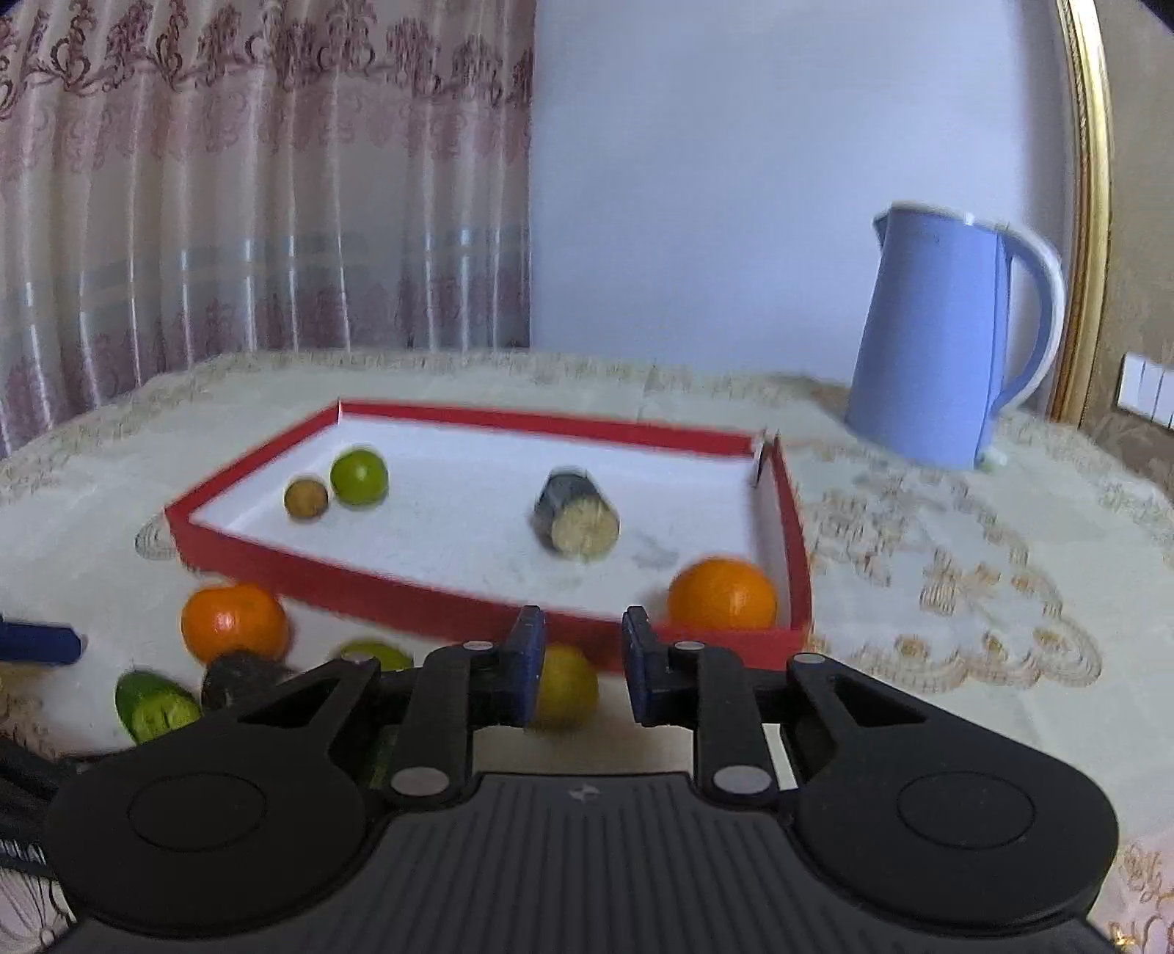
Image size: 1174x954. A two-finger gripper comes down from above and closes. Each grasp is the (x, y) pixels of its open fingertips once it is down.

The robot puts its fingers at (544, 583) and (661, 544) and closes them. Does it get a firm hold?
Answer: No

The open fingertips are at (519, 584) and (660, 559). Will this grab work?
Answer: No

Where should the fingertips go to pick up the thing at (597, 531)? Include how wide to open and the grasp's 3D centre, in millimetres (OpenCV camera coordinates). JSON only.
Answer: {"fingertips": [[515, 531], [637, 534]], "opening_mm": 63, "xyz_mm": [-4, 22, 286]}

